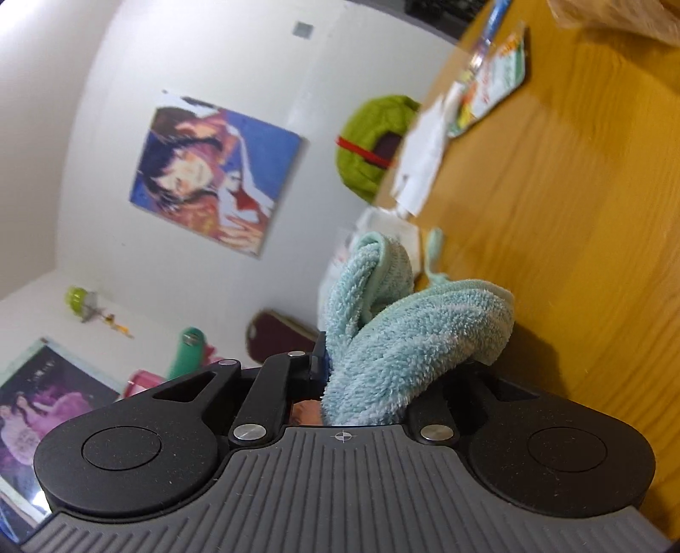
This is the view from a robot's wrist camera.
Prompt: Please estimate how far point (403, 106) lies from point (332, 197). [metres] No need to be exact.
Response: 0.6

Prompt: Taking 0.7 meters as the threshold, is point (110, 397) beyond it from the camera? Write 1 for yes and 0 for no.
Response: 1

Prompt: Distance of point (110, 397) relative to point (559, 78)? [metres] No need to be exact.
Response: 1.8

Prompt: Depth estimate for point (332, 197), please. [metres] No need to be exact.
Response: 1.6

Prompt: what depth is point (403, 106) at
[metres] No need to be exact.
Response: 1.2

